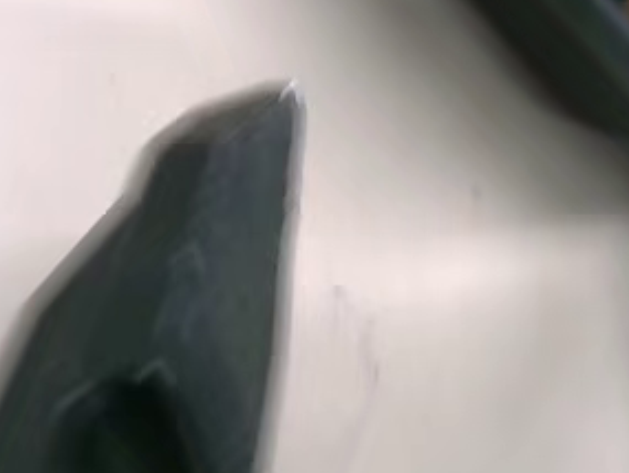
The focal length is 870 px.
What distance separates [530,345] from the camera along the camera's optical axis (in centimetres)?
11.7

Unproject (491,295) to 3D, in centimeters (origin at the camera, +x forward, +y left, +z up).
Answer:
(11.8, -2.4, -0.8)

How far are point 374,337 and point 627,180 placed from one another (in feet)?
0.150

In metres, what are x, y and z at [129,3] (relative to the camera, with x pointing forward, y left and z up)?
(0.122, 0.025, 0.032)

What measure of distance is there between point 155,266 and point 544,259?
2.72 inches

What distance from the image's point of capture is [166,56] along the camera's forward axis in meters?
0.120

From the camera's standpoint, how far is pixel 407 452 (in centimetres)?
11.0

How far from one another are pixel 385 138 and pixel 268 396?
4.8 cm

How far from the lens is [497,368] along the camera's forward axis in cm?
11.5

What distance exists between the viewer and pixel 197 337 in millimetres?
65

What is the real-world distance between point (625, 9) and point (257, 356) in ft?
0.220

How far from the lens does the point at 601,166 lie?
12.5cm

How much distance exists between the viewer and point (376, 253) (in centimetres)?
11.7

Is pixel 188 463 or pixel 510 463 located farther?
pixel 510 463

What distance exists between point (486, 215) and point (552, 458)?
0.034 meters

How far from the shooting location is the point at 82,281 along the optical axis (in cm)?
6.8

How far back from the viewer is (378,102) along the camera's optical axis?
0.401 ft

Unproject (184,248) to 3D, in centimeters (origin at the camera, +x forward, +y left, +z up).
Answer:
(6.7, 0.9, -0.1)

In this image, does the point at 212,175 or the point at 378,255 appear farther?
the point at 378,255

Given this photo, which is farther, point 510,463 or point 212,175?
point 510,463
